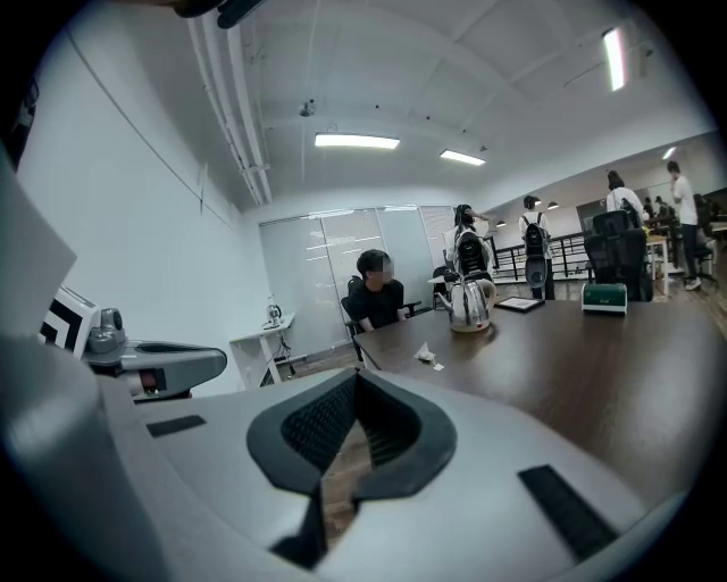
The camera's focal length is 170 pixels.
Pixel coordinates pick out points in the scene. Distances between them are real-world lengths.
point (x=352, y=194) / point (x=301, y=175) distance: 40 inches.
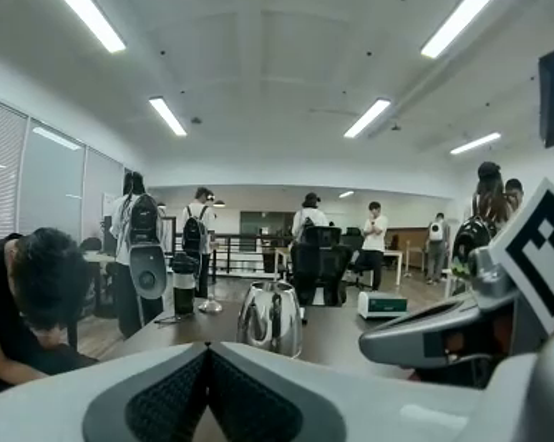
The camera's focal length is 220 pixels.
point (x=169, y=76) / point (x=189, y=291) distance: 152 inches.
